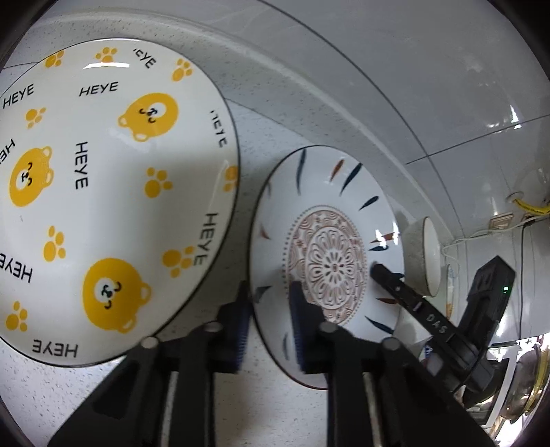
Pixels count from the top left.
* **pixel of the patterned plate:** (330,261)
